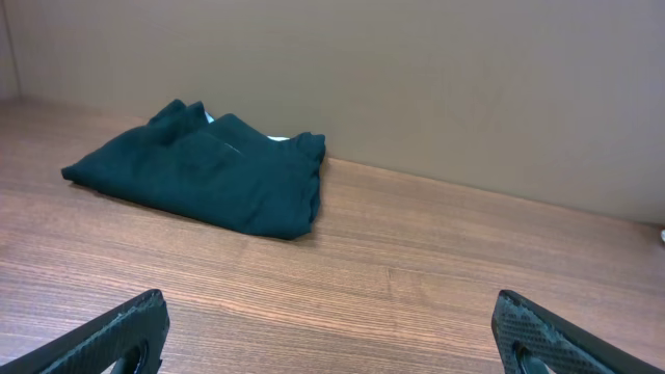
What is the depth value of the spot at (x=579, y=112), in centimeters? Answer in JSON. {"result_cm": 56.7}
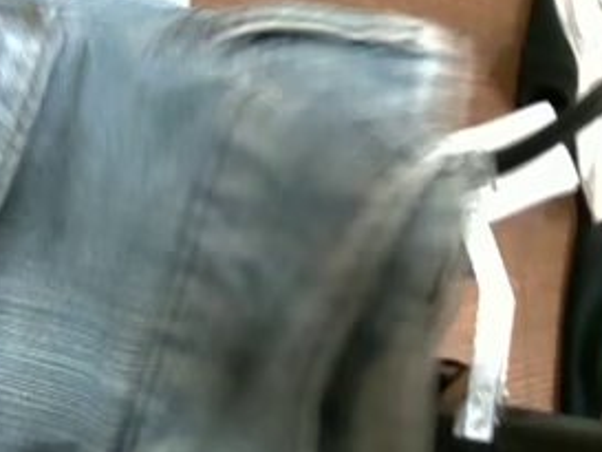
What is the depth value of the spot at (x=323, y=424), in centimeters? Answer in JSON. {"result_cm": 13.6}
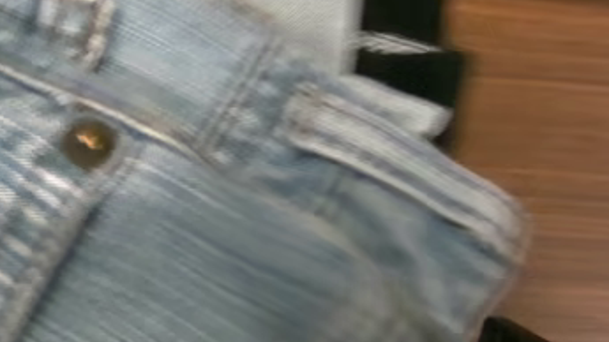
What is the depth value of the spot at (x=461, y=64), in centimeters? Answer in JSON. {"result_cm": 15.1}
